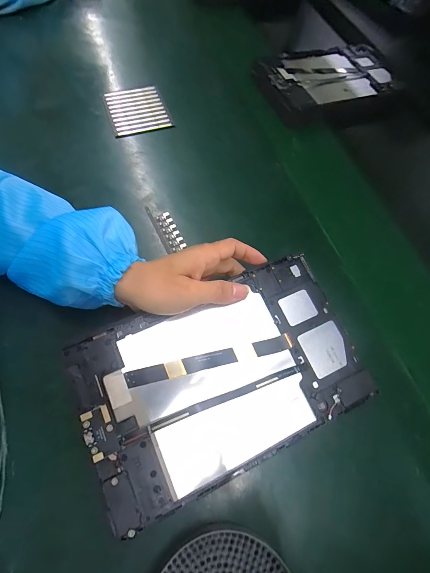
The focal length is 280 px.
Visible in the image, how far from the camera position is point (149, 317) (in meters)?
0.247

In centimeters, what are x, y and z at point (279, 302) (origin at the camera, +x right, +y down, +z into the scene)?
(6.2, 1.5, 26.5)

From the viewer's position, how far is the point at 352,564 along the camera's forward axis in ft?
0.703

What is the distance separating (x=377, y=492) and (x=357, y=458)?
0.028 m

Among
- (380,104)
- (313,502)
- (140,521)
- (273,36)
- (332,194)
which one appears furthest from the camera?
(273,36)

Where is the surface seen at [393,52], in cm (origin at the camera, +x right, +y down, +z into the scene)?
(43.1, -56.4, 66.6)

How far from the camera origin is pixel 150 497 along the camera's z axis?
0.674 feet

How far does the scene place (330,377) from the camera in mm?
249

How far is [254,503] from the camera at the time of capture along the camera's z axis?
23.2 centimetres

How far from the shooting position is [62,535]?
21.7 centimetres

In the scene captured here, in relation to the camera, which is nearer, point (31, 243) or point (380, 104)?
point (31, 243)

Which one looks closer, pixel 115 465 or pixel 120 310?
pixel 115 465

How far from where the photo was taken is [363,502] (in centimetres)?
23.6

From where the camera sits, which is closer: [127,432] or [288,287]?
[127,432]

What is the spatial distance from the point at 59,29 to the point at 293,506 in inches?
36.35

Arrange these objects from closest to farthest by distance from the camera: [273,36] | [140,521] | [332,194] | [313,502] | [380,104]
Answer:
[140,521] → [313,502] → [332,194] → [380,104] → [273,36]

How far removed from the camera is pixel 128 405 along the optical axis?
0.225m

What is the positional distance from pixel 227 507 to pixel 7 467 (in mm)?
185

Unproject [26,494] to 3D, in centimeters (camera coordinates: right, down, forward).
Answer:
(-15.1, 16.6, 22.1)

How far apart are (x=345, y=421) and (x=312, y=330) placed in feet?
0.290

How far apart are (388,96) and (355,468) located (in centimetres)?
55.8

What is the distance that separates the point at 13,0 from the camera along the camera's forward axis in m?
0.496

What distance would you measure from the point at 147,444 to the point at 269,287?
0.169 m
